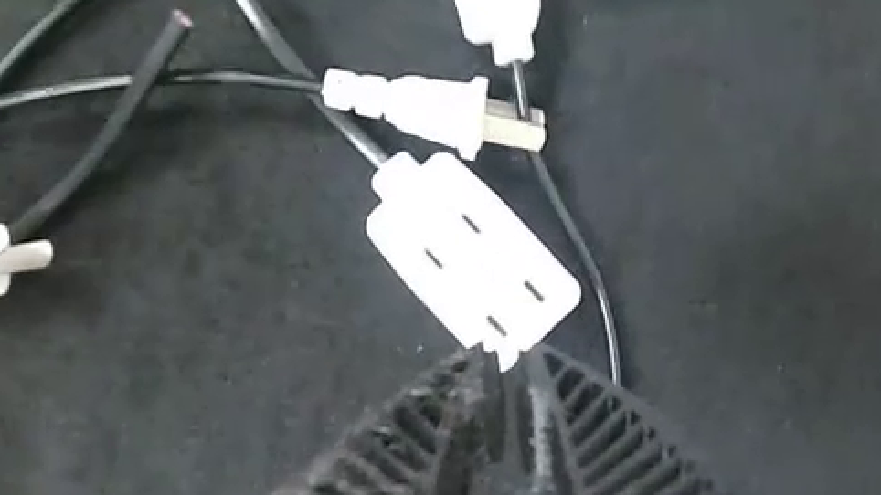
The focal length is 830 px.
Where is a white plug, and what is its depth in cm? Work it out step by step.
Location: (448, 234)
Endpoints: (383, 164), (541, 336)
Size in pixels = √((541 - 383)² + (336 - 164)²) = 234 px
Physical size ≈ 5.8 cm
Distance = focal length × physical size / size in pixels = 830 × 5.8 / 234 = 20.6 cm
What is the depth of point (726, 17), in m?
0.220
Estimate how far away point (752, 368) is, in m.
0.224
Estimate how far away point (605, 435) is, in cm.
10.9
